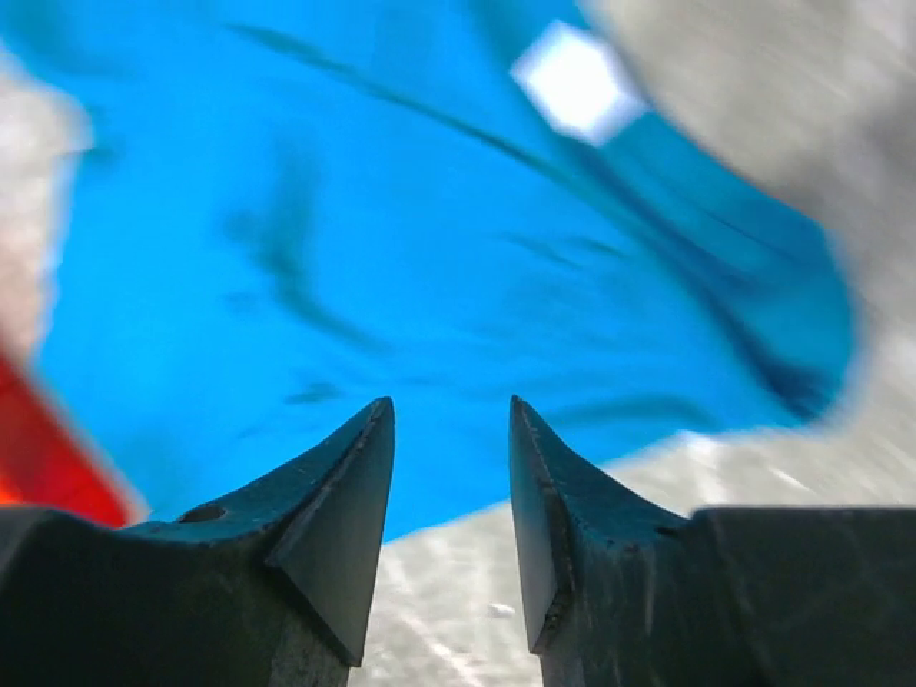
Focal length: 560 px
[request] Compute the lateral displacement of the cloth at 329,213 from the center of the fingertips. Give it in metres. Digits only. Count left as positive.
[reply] 0.062
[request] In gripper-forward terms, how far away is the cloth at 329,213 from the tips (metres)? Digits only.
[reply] 0.134
